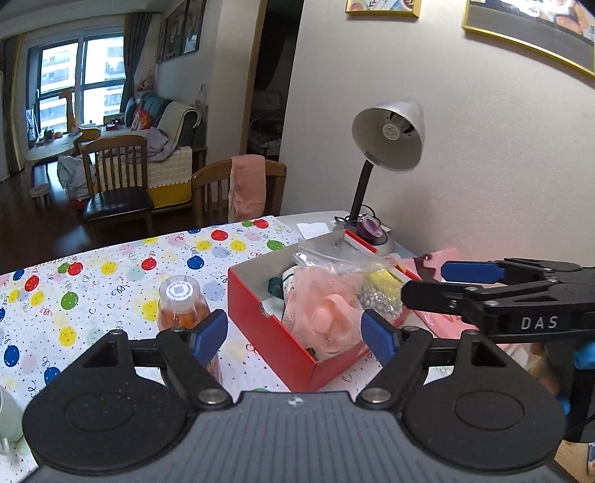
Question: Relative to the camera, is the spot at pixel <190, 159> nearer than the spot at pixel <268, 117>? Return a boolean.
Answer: True

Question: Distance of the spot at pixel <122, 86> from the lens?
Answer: About 3.22 meters.

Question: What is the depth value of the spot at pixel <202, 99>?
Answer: About 1.86 meters.

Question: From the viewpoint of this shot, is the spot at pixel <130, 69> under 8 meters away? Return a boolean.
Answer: True

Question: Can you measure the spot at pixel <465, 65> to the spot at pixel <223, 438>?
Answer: About 0.81 meters.

